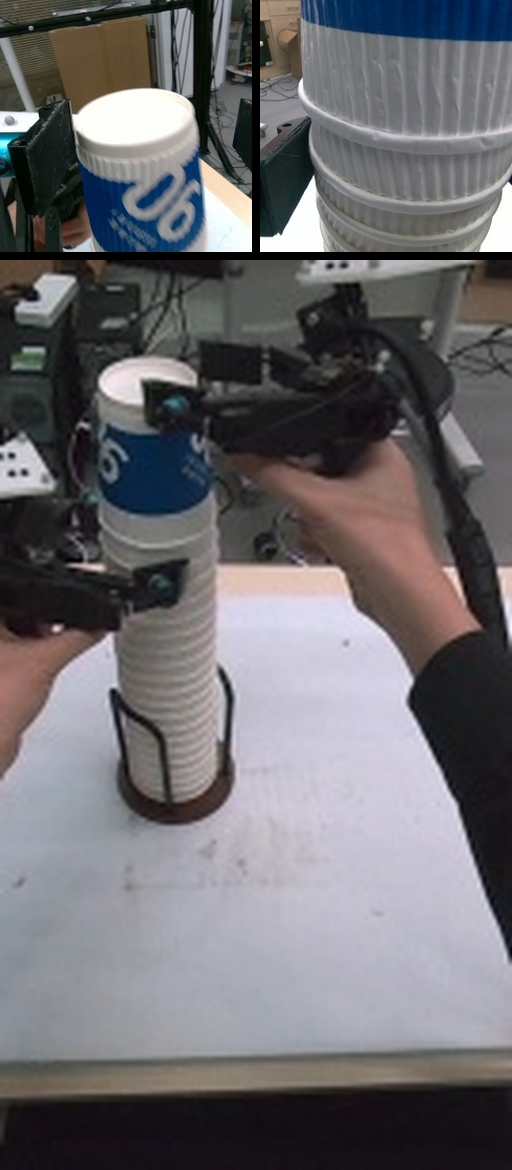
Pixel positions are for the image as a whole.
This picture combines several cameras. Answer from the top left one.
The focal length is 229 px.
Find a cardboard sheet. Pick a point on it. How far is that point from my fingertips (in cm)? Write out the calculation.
Where the fingertips would meet: at (154, 138), depth: about 11.2 cm
Cardboard sheet: at (103, 58), depth: about 175.5 cm
Forward = object depth - fingertip depth = 175.5 - 11.2 = 164.3 cm
Right of the fingertips: about -26.3 cm
Down from the fingertips: about -52.5 cm
Total distance = sqrt(forward^2 + right^2 + down^2) = sqrt(164.3^2 + (-26.3)^2 + (-52.5)^2) = 174.5 cm
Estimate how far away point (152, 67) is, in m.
2.024
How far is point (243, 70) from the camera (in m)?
2.641
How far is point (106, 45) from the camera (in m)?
1.724
